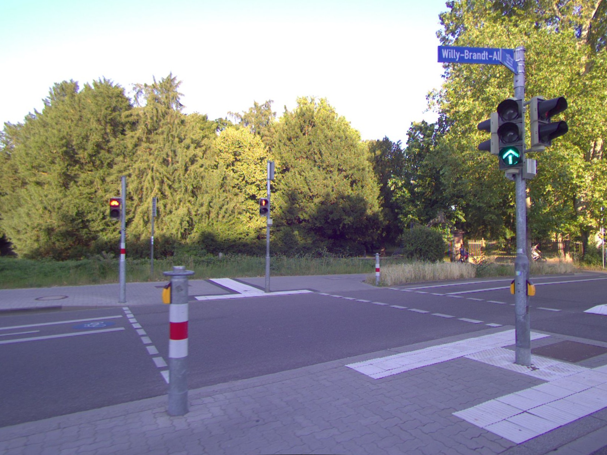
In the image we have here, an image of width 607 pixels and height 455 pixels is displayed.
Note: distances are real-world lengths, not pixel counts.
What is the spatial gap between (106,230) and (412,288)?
30294 mm

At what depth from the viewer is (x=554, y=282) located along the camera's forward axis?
46.7ft

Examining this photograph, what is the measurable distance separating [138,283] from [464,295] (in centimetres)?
1089

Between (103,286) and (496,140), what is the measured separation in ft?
39.8

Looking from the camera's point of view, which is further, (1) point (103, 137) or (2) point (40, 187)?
(1) point (103, 137)

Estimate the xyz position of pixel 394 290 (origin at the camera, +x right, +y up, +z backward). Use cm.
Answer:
(300, -199, -1227)

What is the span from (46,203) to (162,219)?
816 cm

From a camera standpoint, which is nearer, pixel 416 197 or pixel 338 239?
pixel 338 239

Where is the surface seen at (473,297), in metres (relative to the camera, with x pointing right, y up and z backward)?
(4.75, -1.87, -10.41)

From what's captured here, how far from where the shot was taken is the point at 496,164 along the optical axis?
463 centimetres

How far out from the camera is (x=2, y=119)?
130 feet

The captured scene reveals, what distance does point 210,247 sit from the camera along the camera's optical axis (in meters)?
31.3

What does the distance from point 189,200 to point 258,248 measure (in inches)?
280

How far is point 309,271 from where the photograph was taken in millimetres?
19222

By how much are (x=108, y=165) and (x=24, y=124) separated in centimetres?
922

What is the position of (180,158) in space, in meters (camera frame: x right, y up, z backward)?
(-10.14, 5.44, -30.72)

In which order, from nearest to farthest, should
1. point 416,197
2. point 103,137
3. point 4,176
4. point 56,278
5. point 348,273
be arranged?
1. point 56,278
2. point 348,273
3. point 103,137
4. point 4,176
5. point 416,197

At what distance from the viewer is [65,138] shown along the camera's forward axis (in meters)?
29.6

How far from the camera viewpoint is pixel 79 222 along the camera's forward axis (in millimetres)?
28554

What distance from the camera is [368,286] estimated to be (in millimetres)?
13082

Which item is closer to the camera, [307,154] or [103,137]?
[103,137]

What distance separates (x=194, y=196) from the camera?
108 ft

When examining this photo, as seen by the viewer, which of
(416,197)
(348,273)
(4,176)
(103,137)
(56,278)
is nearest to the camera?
(56,278)
